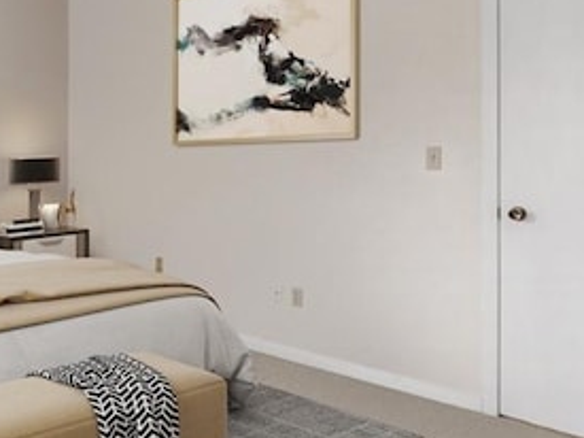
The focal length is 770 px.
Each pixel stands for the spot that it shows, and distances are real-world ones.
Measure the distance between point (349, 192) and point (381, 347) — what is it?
0.82 meters

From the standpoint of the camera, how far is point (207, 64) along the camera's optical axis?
493 centimetres

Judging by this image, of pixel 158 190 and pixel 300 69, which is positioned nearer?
pixel 300 69

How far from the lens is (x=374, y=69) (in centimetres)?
406

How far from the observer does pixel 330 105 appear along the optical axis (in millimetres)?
4270

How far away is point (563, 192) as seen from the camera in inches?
138

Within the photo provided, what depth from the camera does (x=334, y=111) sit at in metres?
4.25

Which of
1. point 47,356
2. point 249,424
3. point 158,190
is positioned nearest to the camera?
point 47,356

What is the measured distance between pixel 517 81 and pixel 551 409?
4.66 ft

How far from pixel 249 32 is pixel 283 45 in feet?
0.98

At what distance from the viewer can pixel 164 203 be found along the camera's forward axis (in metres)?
5.34

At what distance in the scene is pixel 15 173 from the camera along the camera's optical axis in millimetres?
5399

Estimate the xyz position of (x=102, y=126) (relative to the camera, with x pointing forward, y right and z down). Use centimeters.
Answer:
(574, -145, -71)

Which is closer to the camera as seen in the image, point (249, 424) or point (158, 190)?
point (249, 424)

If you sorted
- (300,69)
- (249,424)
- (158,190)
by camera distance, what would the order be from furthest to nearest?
(158,190), (300,69), (249,424)

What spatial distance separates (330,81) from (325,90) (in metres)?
0.05

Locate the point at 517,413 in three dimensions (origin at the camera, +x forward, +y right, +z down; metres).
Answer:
(3.71, 0.97, 0.85)

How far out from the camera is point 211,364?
3.42 m

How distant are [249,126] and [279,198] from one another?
1.62 ft

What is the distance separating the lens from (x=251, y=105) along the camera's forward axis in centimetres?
469

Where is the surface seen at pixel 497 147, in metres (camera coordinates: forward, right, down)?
(3.67, 0.90, -0.33)

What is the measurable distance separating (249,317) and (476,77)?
2.02 meters
